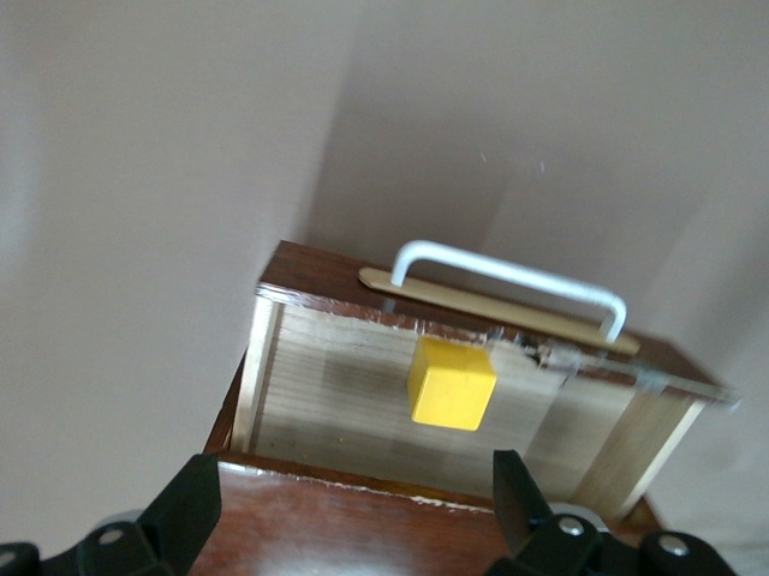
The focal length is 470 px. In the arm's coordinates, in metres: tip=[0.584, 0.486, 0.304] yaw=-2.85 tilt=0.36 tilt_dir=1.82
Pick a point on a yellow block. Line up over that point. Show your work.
Yellow block: at (452, 378)
Spot straight below the gripper: (370, 273)
Gap right in the image ≈ 0.054 m
Gap up in the image ≈ -0.071 m
Image right, in the arm's axes = (cos(yaw), sin(yaw)) = (cos(-2.85), sin(-2.85)) = (-0.958, -0.287)
Image up, in the arm's axes = (-sin(yaw), cos(yaw)) = (0.287, -0.958)
Move = gap right · image right + gap up · image up = 0.054 · (-0.958, -0.287) + (-0.071) · (0.287, -0.958) = (-0.072, 0.053) m
Target = tip + move = (0.584, 0.486) + (-0.072, 0.053) = (0.512, 0.539) m
Distance to move = √((-0.072)² + 0.053²) = 0.089 m
Lined up before moving (within 0.02 m)? 0.089 ≥ 0.02, so no
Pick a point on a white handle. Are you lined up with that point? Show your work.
White handle: at (548, 282)
Spot straight below the gripper: (370, 273)
Gap right in the image ≈ 0.118 m
Gap up in the image ≈ -0.011 m
Image right, in the arm's axes = (cos(yaw), sin(yaw)) = (cos(-2.85), sin(-2.85)) = (-0.958, -0.287)
Image up, in the arm's axes = (-sin(yaw), cos(yaw)) = (0.287, -0.958)
Move = gap right · image right + gap up · image up = 0.118 · (-0.958, -0.287) + (-0.011) · (0.287, -0.958) = (-0.116, -0.023) m
Target = tip + move = (0.584, 0.486) + (-0.116, -0.023) = (0.468, 0.463) m
Distance to move = √((-0.116)² + (-0.023)²) = 0.118 m
Lined up (within 0.02 m)? 0.118 ≥ 0.02, so no
